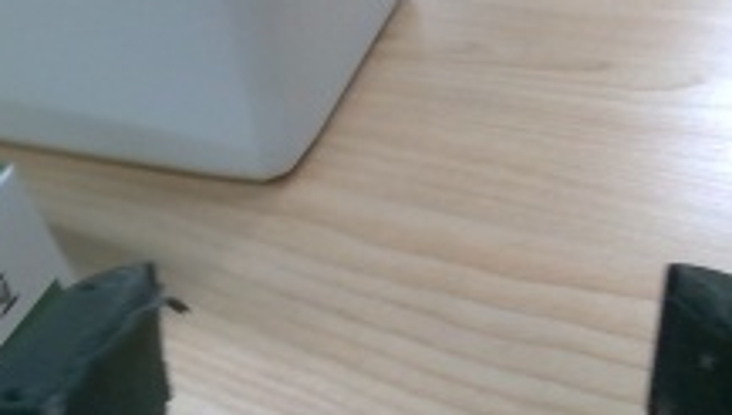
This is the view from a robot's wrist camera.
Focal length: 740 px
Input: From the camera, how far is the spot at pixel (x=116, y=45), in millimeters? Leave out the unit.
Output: 215
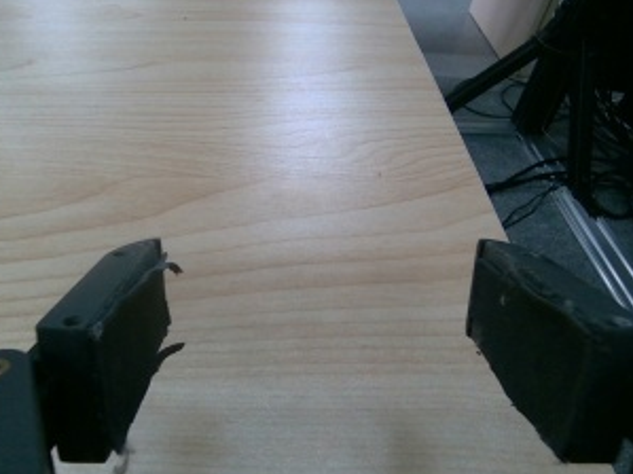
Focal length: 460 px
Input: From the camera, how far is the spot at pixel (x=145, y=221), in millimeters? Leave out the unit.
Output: 164
